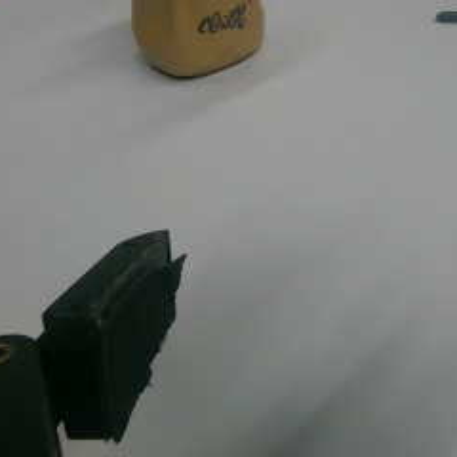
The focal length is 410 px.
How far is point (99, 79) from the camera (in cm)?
26.1
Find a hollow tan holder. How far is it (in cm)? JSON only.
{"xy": [197, 35], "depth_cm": 24.0}
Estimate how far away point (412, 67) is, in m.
0.28
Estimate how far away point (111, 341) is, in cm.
6.6
